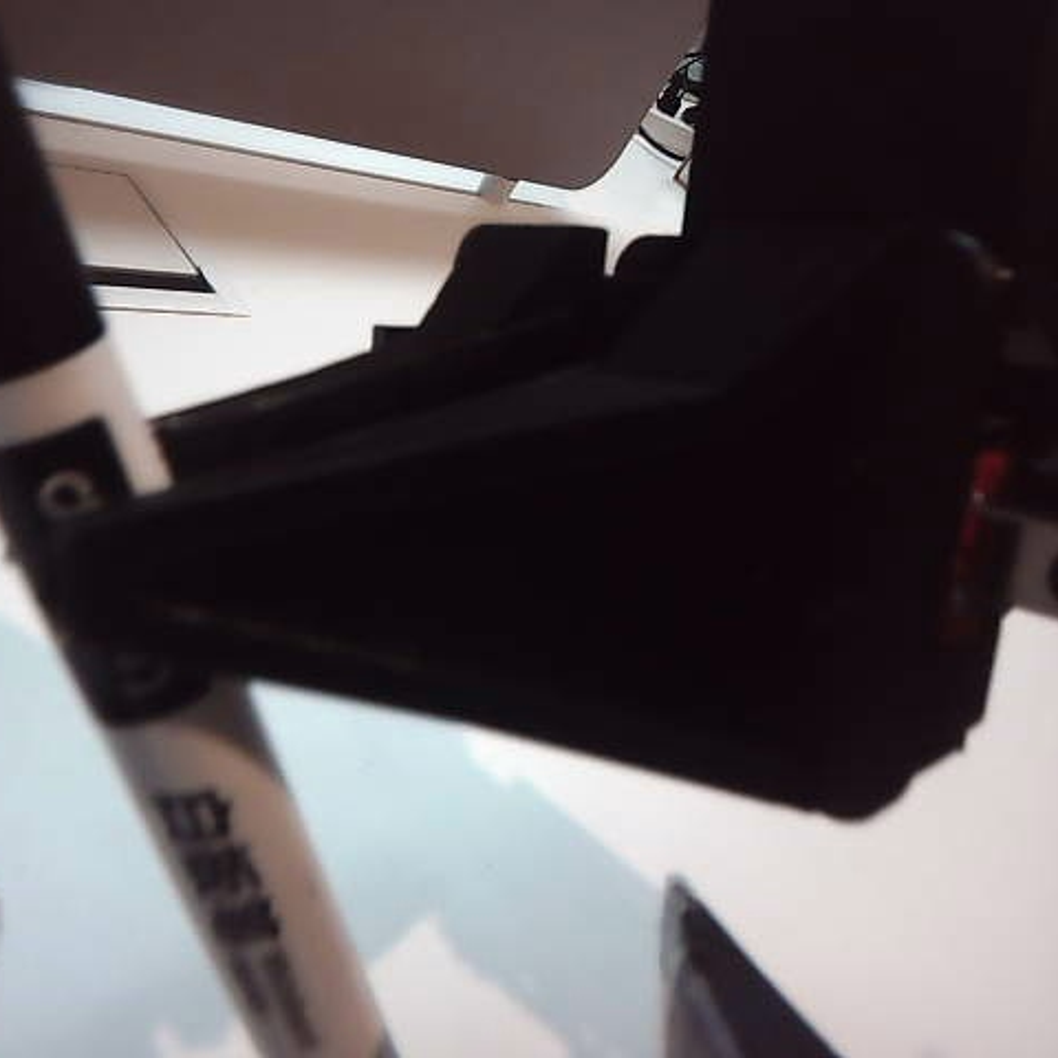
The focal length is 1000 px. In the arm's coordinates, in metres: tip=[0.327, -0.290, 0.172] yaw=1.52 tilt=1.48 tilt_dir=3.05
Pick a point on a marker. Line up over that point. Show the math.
Marker: at (51, 422)
Spot straight below the gripper: (267, 999)
Error right in the picture ≈ -0.038 m
Error up in the picture ≈ 0.012 m
Picture right, in the arm's axes = (cos(yaw), sin(yaw)) = (cos(1.52), sin(1.52)) = (0.051, 0.999)
Picture up, in the arm's axes = (-sin(yaw), cos(yaw)) = (-0.999, 0.051)
Move = error right × picture right + error up × picture up = -0.038 × (0.051, 0.999) + 0.012 × (-0.999, 0.051) = (-0.014, -0.037) m
Goal = tip + move = (0.327, -0.290) + (-0.014, -0.037) = (0.313, -0.327) m
Distance to move = √((-0.014)² + (-0.037)²) = 0.040 m
Already lined up (within 0.02 m)? 0.040 ≥ 0.02, so no
